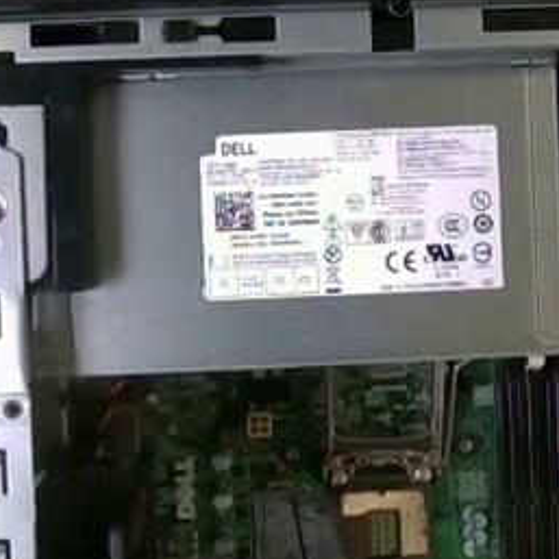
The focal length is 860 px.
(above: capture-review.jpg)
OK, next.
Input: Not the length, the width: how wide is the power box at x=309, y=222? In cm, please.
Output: 7.7 cm
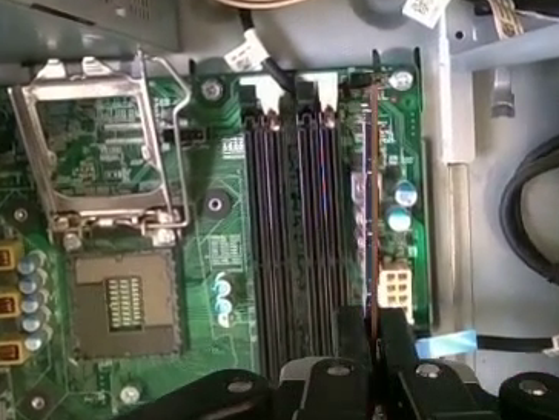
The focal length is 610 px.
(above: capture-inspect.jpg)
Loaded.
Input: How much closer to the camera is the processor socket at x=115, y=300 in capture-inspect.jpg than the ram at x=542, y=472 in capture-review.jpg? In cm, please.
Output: 13.2 cm
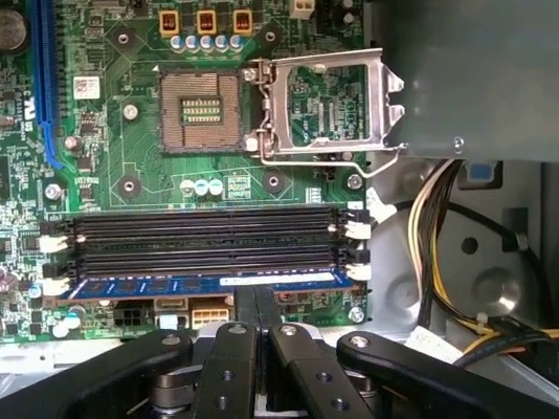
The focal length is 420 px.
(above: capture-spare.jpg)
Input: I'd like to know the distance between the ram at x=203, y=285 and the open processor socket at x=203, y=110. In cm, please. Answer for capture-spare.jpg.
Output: 8.7 cm
